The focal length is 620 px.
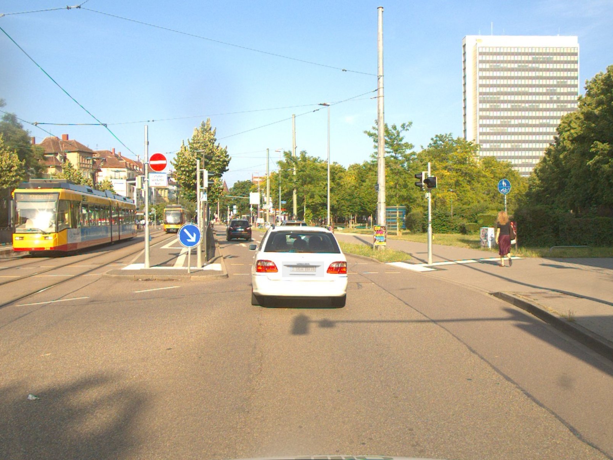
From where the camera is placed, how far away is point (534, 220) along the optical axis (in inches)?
1187

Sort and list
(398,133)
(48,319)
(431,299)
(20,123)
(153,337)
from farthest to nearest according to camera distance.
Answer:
1. (20,123)
2. (398,133)
3. (431,299)
4. (48,319)
5. (153,337)

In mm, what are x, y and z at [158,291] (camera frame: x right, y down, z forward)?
(-3219, 1267, 13517)

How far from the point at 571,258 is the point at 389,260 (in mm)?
6424

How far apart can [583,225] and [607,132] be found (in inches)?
411

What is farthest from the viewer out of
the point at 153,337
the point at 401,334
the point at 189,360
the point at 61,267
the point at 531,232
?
the point at 531,232

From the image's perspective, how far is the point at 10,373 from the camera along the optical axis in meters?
6.23

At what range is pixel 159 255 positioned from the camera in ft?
80.8

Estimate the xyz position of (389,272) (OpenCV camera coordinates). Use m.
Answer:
(2.48, 1.21, 18.63)

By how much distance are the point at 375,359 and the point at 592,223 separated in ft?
85.6

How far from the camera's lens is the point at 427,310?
10.9 meters

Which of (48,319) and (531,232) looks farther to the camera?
(531,232)

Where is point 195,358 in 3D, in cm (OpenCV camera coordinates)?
(-123, 136, 687)

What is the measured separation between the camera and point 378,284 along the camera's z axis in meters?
15.5

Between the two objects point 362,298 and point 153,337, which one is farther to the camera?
point 362,298

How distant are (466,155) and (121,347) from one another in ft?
247

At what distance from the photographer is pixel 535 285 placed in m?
12.5

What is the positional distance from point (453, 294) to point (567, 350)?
18.9ft

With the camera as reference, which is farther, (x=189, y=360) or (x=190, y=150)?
(x=190, y=150)

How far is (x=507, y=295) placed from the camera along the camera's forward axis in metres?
12.5

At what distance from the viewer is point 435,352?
7.41 metres

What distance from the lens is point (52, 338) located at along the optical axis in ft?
26.5

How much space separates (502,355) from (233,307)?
521cm
